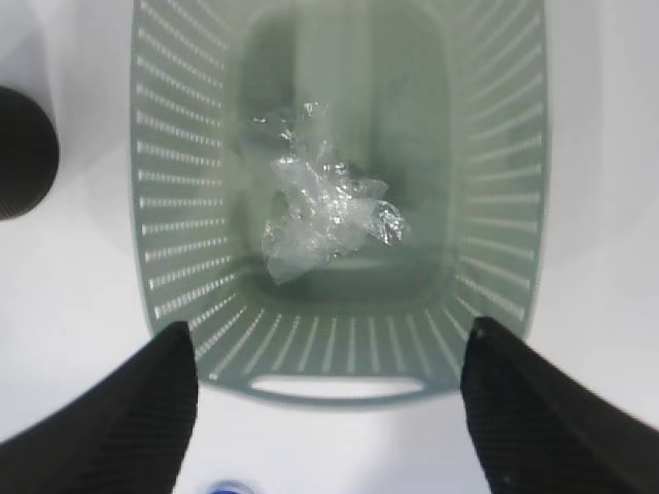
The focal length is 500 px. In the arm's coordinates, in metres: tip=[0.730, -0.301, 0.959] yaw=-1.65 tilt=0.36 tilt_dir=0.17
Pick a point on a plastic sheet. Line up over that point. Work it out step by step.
Plastic sheet: at (324, 216)
Going straight down, the gripper lands at: (347, 250)
Error right in the picture ~ -0.013 m
Error up in the picture ~ 0.019 m
Picture right, in the arm's axes = (cos(yaw), sin(yaw)) = (cos(-1.65), sin(-1.65)) = (-0.079, -0.997)
Picture up, in the arm's axes = (-sin(yaw), cos(yaw)) = (0.997, -0.079)
Move = error right * picture right + error up * picture up = -0.013 * (-0.079, -0.997) + 0.019 * (0.997, -0.079) = (0.020, 0.011) m
Goal = tip + move = (0.730, -0.301) + (0.020, 0.011) = (0.750, -0.290) m
Length of the move = sqrt(0.020**2 + 0.011**2) = 0.023 m
Lined up before the move (within 0.02 m)? 0.023 >= 0.02, so no
